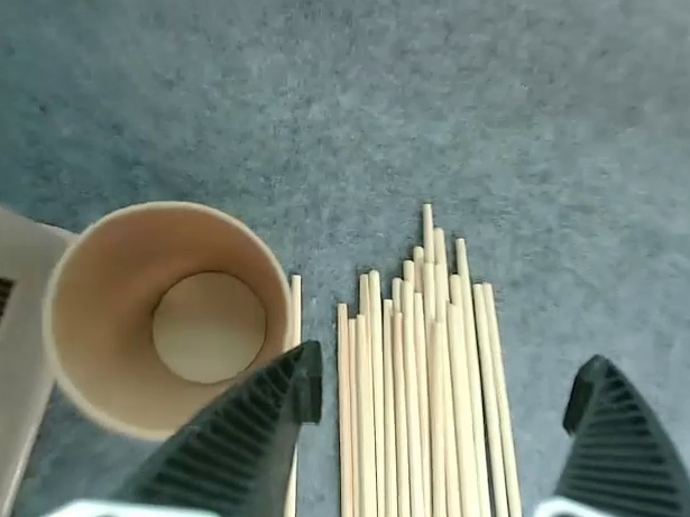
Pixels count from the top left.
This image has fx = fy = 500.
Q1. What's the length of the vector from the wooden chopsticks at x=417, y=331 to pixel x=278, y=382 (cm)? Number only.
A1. 15.4

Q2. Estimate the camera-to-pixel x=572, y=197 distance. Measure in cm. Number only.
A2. 28.6

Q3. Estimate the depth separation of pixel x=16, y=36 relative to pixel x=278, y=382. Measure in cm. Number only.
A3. 17.1

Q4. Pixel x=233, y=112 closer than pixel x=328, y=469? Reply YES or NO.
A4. NO

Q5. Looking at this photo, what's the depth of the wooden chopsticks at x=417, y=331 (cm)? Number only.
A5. 25.8

